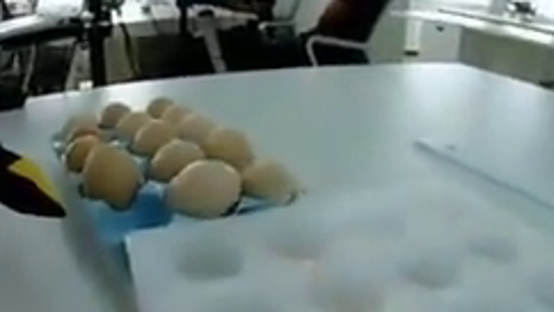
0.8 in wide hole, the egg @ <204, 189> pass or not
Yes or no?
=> No
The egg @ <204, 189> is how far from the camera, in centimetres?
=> 29.7 cm
